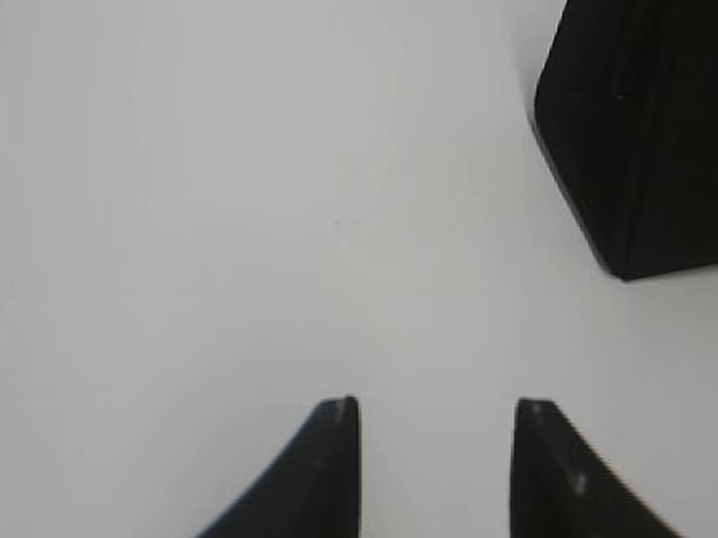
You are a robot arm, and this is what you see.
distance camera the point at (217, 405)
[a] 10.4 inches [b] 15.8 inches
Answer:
[b] 15.8 inches
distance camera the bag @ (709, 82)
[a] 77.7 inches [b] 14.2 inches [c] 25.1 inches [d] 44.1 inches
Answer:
[b] 14.2 inches
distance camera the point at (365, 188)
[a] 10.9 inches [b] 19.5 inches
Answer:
[b] 19.5 inches
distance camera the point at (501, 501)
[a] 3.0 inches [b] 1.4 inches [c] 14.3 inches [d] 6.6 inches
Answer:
[c] 14.3 inches
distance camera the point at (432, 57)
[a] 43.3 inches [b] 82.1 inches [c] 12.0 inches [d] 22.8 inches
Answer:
[d] 22.8 inches
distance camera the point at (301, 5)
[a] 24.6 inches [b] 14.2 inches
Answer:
[a] 24.6 inches
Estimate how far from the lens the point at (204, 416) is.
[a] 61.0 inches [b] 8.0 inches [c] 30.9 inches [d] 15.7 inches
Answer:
[d] 15.7 inches
